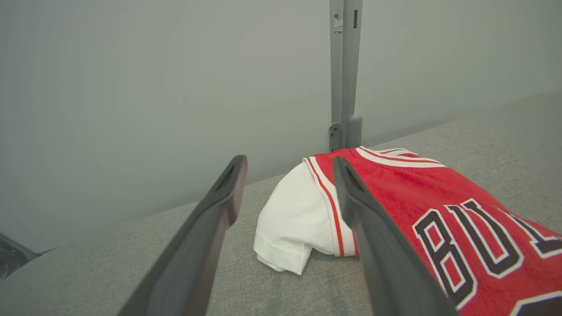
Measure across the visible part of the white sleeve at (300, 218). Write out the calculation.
Physical span ≈ 8.1 cm
Opposite edges: (254, 240), (326, 206)
Span in pixels = sqrt((326 - 254)^2 + (240 - 206)^2) = 80 px
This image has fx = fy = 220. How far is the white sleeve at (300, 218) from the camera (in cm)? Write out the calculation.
Distance = focal length * physical span / span in pixels = 220 * 8.1 / 80 = 22.3 cm
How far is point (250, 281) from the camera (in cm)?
19.8
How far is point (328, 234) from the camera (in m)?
0.199
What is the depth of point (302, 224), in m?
0.211
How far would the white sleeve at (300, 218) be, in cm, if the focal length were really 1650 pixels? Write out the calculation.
Distance = focal length * physical span / span in pixels = 1650 * 8.1 / 80 = 167.1 cm
